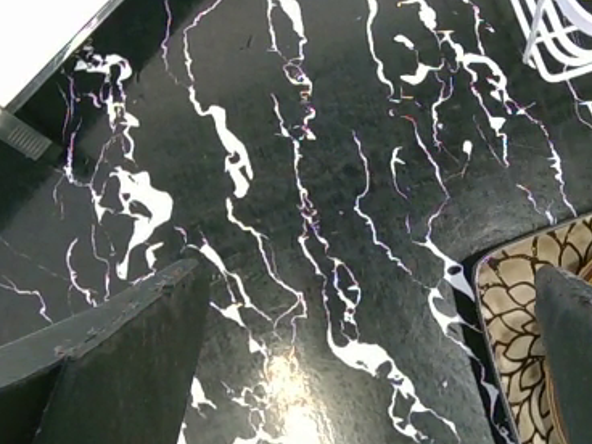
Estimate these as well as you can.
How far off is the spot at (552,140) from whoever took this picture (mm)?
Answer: 319 mm
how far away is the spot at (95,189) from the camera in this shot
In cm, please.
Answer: 34.9 cm
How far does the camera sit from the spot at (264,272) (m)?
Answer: 0.332 m
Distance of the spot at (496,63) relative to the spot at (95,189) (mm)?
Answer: 225 mm
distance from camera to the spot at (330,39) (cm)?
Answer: 34.2 cm
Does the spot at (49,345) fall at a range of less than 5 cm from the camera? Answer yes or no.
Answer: no
